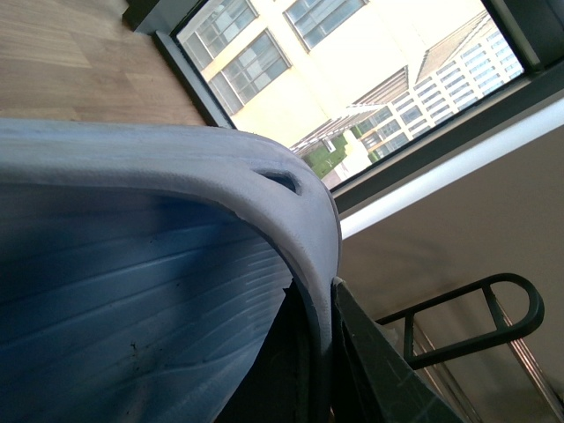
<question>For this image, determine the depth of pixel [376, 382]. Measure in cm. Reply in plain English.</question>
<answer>It's roughly 6.4 cm from the lens.</answer>
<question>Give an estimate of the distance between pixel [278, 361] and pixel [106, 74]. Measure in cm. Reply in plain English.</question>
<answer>It's about 104.3 cm.</answer>
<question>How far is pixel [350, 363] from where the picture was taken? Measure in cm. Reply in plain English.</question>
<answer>It's about 7.3 cm away.</answer>
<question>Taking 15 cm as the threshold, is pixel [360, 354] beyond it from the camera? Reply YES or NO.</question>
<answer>NO</answer>
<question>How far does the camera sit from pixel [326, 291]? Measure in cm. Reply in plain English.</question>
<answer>The depth is 7.7 cm.</answer>
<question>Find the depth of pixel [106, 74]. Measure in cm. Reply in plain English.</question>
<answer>Depth: 91.3 cm.</answer>
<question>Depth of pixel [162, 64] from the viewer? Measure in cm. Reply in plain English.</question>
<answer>About 117.4 cm from the camera.</answer>
